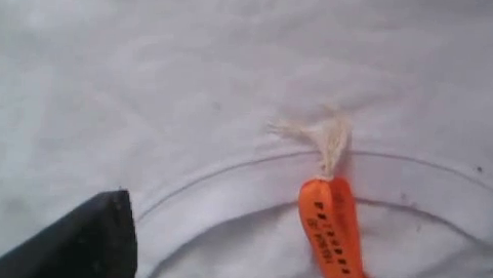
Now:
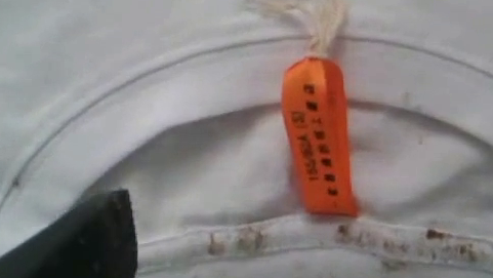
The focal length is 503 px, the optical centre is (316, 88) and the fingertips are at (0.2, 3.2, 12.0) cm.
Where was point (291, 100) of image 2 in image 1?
[306, 210]
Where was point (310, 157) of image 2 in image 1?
[325, 248]
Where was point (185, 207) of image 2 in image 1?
[234, 275]
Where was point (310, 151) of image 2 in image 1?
[324, 244]
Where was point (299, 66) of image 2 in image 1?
[311, 184]
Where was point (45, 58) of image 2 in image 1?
[122, 170]
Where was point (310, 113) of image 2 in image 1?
[321, 220]
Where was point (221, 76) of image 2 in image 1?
[255, 182]
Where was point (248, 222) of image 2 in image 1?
out of view
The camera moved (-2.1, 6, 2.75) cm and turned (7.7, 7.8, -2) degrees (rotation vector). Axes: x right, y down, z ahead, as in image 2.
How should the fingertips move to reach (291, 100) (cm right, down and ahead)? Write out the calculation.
Match in image 1: (306, 210)
Lens distortion: small
Corrected for the turn = (306, 210) rotated by (-7.7, -7.8, 2) degrees = (229, 285)
Shift in y = 285 - 100 = 185 px
Pixels from centre = 285 - 88 = 197 px
Depth = (focal length * move down - pixels from centre * move ahead) / shift = (503 * 6 - 197 * 2.75) / 185 = (3018 - 541.75) / 185 = 2476.25 / 185 = 13.4 cm
Right of the camera = (x - centre x) * depth / focal length = (291 - 316) * 13.4 / 503 = -0.7 cm
Down from the camera = (y - centre y) * depth / focal length = (100 - 88) * 13.4 / 503 = 0.3 cm
From the fingertips = (right, down, depth) - fingertips = (-0.7, 0.3, 13.4) - (0.2, 3.2, 12.0) = (-0.9, -2.9, 1.4) cm
Would closing now pinch that exact spot? no
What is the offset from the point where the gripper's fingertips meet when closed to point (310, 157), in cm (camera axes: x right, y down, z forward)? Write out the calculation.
Match in image 1: (325, 248)
Lens distortion: small
Corrected for the turn = (325, 248) rotated by (-7.7, -7.8, 2) degrees = (248, 327)
Shift in y = 327 - 157 = 170 px
Pixels from centre = 327 - 88 = 239 px
Depth = (focal length * move down - pixels from centre * move ahead) / shift = (503 * 6 - 239 * 2.75) / 170 = (3018 - 657.25) / 170 = 2360.75 / 170 = 13.9 cm
Right of the camera = (x - centre x) * depth / focal length = (310 - 316) * 13.9 / 503 = -0.2 cm
Down from the camera = (y - centre y) * depth / focal length = (157 - 88) * 13.9 / 503 = 1.9 cm
From the fingertips = (right, down, depth) - fingertips = (-0.2, 1.9, 13.9) - (0.2, 3.2, 12.0) = (-0.4, -1.3, 1.9) cm
Would closing now pinch that exact spot? no
